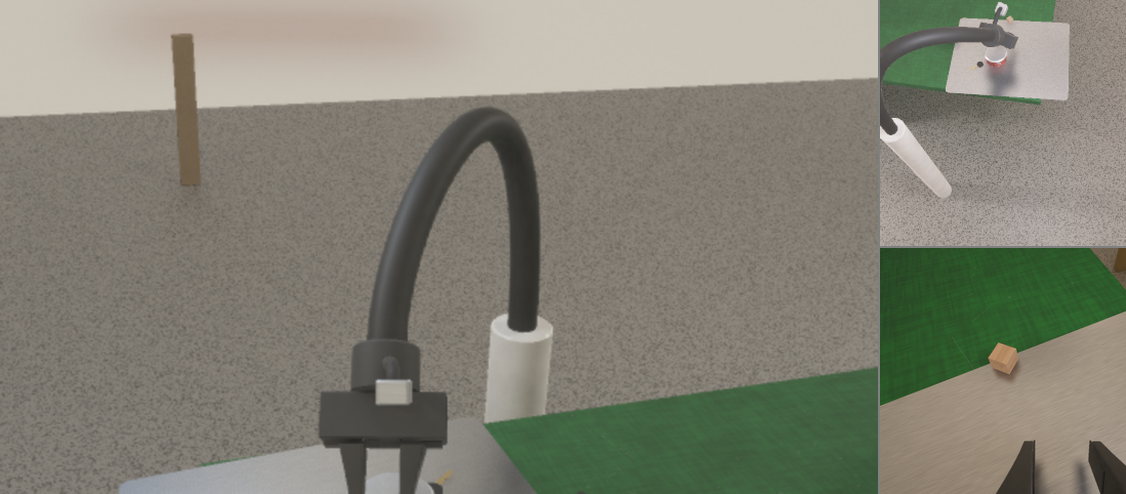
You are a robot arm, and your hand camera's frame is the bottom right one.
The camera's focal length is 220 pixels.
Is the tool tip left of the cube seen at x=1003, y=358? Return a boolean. false
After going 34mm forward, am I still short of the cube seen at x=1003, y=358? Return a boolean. true
